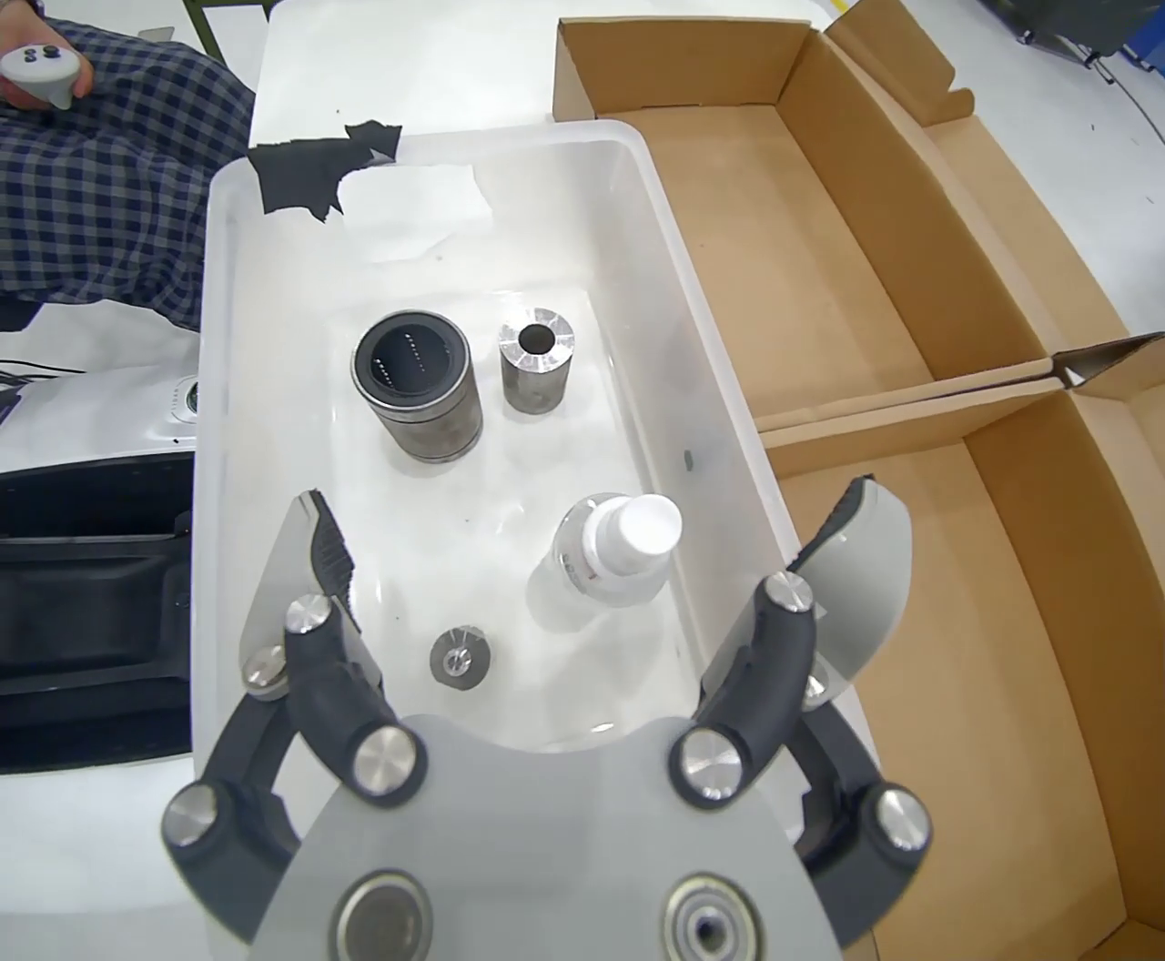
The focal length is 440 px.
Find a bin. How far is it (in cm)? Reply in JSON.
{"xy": [212, 364], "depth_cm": 15.1}
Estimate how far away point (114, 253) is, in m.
0.417
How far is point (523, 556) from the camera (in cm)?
23.1
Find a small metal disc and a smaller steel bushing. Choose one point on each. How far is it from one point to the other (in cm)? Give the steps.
Small metal disc: pixel (462, 658), depth: about 17.6 cm
Smaller steel bushing: pixel (535, 360), depth: about 21.3 cm
Gap across the image: about 13.1 cm
Depth gap = 21.3 - 17.6 = 3.7 cm
Total distance = sqrt(gap across the image^2 + depth gap^2) = sqrt(13.1^2 + 3.7^2) = 13.6 cm
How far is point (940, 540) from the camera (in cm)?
24.9
